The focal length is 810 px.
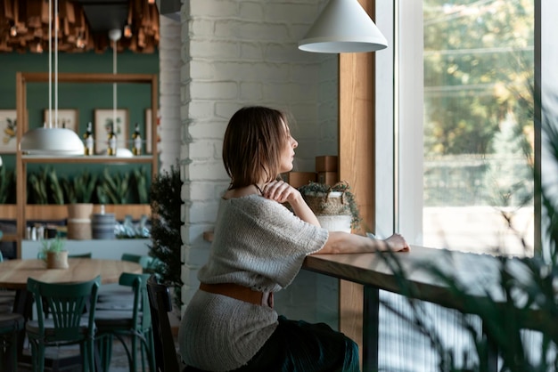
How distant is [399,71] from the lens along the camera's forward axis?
3334 mm

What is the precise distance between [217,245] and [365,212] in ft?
3.69

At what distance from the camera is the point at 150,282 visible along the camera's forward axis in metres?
2.34

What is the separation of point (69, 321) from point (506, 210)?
4486 mm

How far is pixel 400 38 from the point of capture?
3.33 metres

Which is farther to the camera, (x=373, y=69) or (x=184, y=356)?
(x=373, y=69)

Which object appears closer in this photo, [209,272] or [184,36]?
[209,272]

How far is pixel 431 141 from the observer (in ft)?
10.1

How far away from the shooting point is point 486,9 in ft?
8.80

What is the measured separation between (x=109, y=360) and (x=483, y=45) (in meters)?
3.52

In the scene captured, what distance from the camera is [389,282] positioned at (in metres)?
1.67

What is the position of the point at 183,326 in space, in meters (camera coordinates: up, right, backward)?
(-0.40, -0.27, -2.30)

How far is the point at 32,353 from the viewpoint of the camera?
15.8 feet

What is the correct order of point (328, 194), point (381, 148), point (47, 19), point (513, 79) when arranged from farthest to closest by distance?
point (47, 19)
point (381, 148)
point (328, 194)
point (513, 79)

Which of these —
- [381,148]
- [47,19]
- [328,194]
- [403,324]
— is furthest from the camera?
[47,19]

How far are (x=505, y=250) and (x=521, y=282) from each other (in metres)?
0.02

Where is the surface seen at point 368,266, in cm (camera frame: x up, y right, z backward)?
(-20, 22, -197)

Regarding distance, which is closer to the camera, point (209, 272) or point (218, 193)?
point (209, 272)

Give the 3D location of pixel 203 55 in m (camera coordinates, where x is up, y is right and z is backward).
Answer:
(0.59, -0.34, -3.62)

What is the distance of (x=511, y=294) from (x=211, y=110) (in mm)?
3259

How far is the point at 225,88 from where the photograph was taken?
3643 millimetres

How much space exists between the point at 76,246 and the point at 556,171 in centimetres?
745

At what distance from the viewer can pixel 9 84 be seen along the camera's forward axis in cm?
1305
